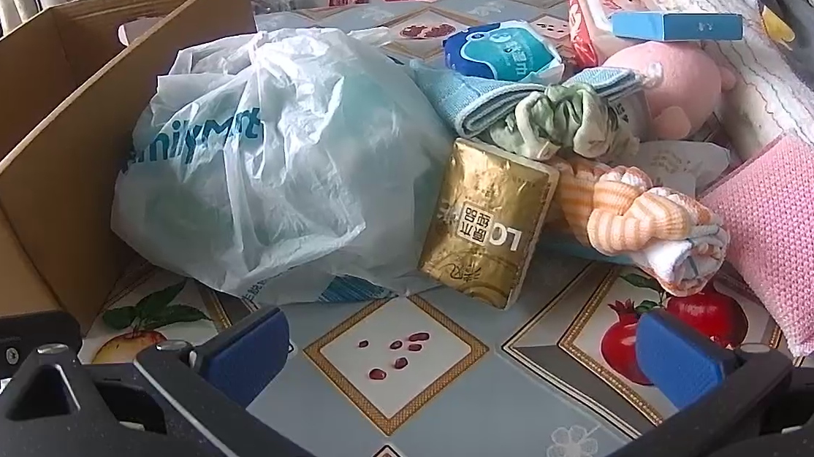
**camera to the plastic bag at pixel (288, 160) distance pls**
10.9 in

**Give me the width of the fruit-patterned cloth at pixel (613, 209), please.**
1.6 in

